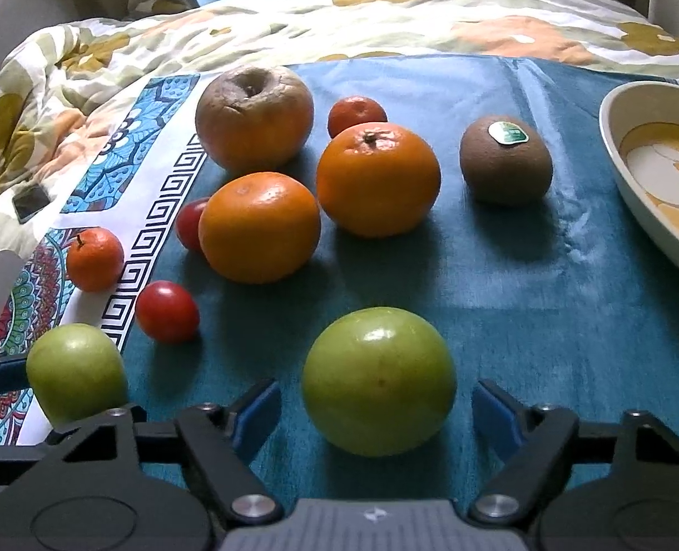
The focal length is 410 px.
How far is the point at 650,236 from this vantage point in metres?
0.166

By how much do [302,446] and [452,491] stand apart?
0.062 metres

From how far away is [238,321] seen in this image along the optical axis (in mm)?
196

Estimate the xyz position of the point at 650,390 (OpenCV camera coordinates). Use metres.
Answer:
(0.134, 0.050, 0.138)

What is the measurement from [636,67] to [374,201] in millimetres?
804

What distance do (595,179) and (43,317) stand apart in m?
0.359

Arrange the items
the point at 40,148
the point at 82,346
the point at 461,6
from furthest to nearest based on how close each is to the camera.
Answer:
the point at 461,6, the point at 40,148, the point at 82,346

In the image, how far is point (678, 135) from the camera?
0.703 feet

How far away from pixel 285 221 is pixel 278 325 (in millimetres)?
48

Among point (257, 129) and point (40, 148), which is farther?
point (40, 148)

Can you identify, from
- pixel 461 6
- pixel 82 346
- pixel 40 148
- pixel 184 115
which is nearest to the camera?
pixel 82 346

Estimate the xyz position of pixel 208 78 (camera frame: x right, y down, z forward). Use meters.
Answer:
(-0.131, -0.192, 0.360)

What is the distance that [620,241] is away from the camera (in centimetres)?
18.0

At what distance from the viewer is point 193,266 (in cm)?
22.2

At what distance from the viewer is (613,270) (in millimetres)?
173

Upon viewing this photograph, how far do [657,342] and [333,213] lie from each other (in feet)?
0.547

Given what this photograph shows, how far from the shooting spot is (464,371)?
0.162 metres

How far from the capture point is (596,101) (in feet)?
0.841

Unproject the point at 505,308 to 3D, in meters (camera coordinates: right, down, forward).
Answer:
(0.074, 0.015, 0.175)

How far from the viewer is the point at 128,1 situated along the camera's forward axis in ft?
4.157

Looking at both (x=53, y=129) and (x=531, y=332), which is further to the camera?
(x=53, y=129)

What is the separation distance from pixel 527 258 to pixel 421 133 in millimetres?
115
